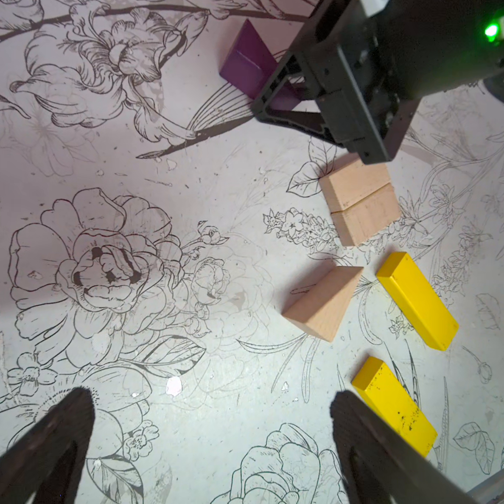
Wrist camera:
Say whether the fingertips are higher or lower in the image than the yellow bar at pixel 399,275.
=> In the image, the fingertips appear lower than the yellow bar at pixel 399,275.
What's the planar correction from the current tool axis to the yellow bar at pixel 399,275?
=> Move the gripper 15.9 centimeters right and 4.5 centimeters down.
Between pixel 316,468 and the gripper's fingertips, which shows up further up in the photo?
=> The gripper's fingertips are further up in the photo.
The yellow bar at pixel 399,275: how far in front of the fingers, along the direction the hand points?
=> Approx. 14.6 centimeters.
